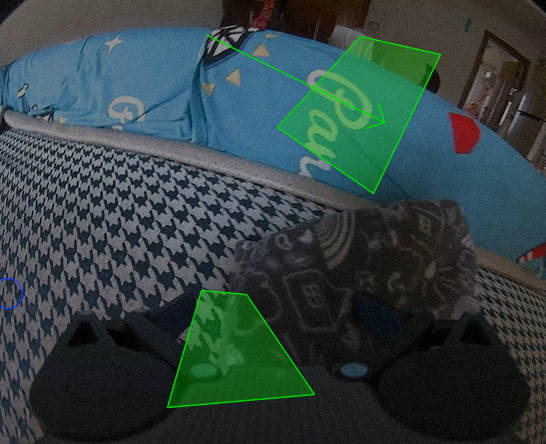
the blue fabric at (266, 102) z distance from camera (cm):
26.9
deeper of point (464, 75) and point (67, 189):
point (464, 75)
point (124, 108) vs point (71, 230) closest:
point (71, 230)
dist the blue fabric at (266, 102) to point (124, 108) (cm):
21.4
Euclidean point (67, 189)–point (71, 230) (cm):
7.6
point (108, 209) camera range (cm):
21.0
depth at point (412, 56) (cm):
255.3
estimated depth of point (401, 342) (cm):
7.1
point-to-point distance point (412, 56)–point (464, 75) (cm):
82.7
